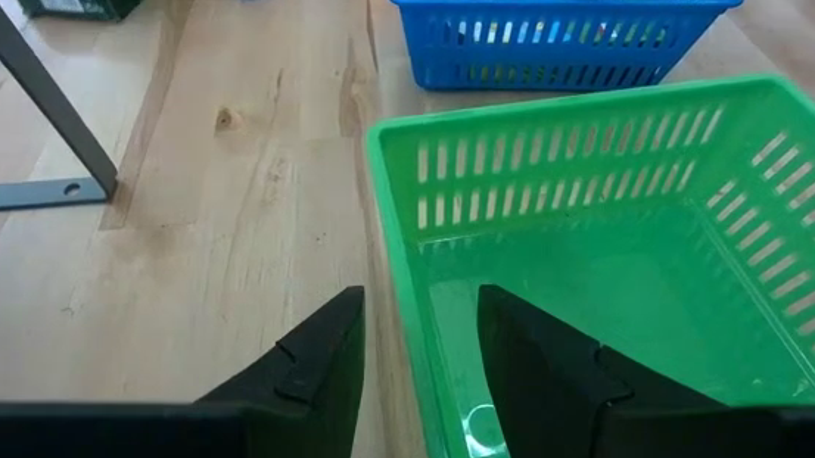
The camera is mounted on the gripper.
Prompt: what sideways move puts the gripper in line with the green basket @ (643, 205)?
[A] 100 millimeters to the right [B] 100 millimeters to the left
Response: [A]

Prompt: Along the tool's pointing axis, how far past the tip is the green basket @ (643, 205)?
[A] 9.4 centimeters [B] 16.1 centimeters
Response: [A]

